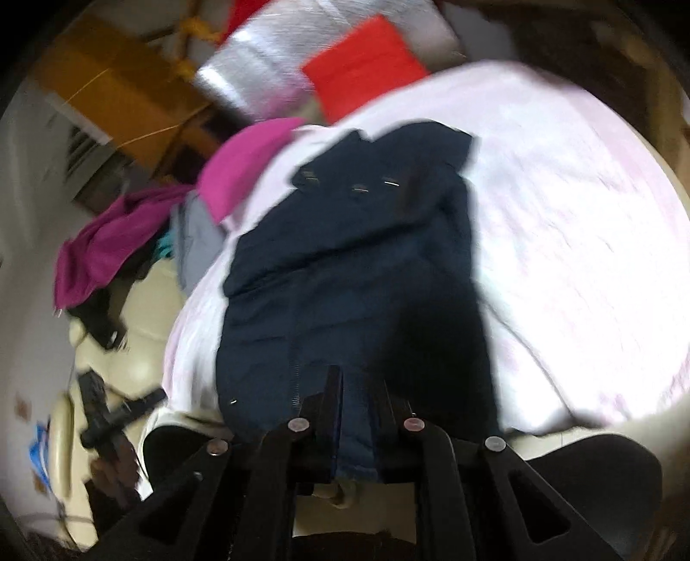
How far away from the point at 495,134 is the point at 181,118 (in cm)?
115.0

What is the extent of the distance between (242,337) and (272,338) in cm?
8.6

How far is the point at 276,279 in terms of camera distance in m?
0.390

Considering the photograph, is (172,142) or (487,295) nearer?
(487,295)

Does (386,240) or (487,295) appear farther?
(386,240)

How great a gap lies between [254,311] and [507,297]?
35.0 cm

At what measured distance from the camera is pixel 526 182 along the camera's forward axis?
21.7cm

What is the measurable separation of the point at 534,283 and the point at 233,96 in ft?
4.127

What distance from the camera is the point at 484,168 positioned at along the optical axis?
10.35 inches

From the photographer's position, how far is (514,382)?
0.164m

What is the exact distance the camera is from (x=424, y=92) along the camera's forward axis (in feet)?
1.667

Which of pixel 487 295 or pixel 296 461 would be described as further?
pixel 487 295

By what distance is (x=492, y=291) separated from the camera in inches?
7.81

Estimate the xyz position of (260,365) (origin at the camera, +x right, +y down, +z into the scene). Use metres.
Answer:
(-0.127, 0.096, 0.354)

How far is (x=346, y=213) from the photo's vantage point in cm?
33.3

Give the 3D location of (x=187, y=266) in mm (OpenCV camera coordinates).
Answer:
(-571, -113, 805)

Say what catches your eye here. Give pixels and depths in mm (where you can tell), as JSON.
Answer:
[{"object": "magenta garment", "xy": [108, 241]}, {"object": "cream sofa", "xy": [142, 310], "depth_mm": 699}, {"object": "jacket", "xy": [345, 268], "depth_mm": 302}]

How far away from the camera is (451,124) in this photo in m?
0.379
